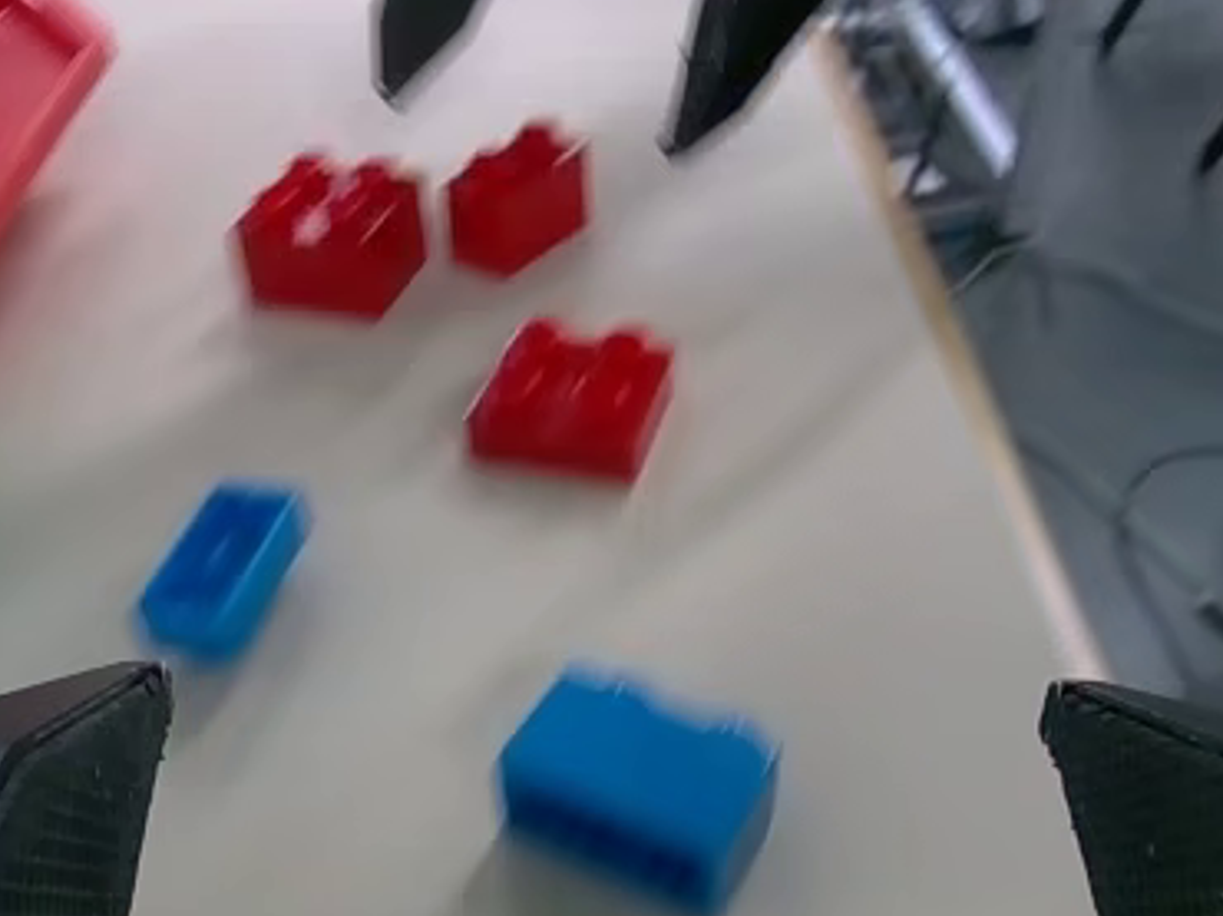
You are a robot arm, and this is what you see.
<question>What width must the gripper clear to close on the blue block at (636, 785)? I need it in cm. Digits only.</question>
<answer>2</answer>
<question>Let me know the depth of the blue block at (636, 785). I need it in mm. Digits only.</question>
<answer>166</answer>
